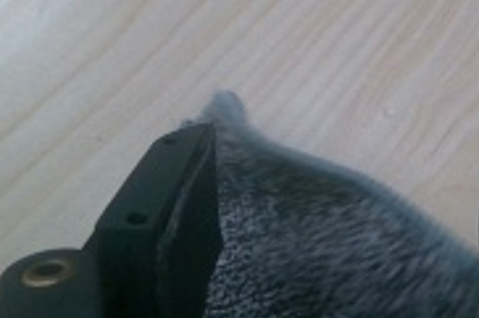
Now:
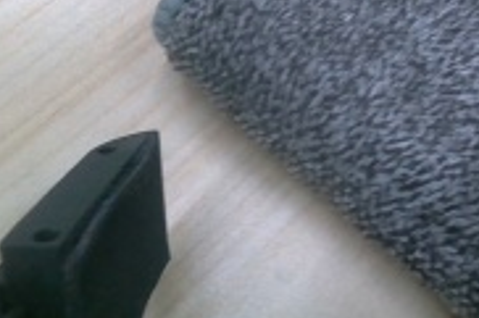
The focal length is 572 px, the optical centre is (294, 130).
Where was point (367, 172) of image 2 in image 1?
moved
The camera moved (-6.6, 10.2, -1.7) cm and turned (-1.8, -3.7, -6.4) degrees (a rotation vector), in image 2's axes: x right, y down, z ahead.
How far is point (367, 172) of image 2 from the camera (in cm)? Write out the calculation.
Same point in image 1: it moved, so can't triangulate
Depth by eye ≈ 11.3 cm
